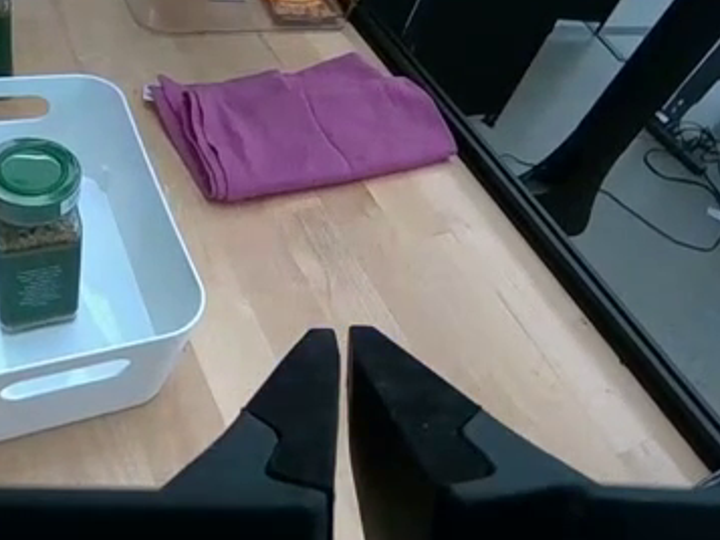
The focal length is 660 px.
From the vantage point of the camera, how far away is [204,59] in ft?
1.86

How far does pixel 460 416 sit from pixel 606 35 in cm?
338.9

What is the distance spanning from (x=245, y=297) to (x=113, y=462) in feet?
0.44

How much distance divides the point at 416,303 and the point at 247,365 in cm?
13.8

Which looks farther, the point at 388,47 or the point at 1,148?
the point at 388,47

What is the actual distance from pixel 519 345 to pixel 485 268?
0.07 metres

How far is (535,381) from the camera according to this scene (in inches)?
18.31

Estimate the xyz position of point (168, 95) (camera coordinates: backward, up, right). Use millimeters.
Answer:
(-489, 135, -149)

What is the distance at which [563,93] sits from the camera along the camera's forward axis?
2582 millimetres

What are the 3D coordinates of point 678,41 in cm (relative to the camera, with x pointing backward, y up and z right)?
(-164.4, 54.9, 75.4)

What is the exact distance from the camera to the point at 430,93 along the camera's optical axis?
612 mm

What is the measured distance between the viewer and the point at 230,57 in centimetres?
58.2

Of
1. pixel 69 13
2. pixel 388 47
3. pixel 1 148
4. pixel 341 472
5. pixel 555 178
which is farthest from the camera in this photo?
pixel 555 178

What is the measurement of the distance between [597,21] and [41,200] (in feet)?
10.43

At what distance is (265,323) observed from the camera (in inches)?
16.38

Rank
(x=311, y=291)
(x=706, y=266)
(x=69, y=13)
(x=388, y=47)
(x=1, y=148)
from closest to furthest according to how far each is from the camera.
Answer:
(x=1, y=148)
(x=311, y=291)
(x=69, y=13)
(x=388, y=47)
(x=706, y=266)

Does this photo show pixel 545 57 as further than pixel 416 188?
Yes

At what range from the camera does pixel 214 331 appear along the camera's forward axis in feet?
1.31

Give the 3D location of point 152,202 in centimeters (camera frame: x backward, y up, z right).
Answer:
(-35.3, 3.8, -11.6)

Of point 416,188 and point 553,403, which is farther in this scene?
point 416,188

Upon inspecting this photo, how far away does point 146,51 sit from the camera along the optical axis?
0.55m

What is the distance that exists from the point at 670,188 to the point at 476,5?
105.6 cm

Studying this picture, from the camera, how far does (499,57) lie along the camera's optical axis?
2031mm
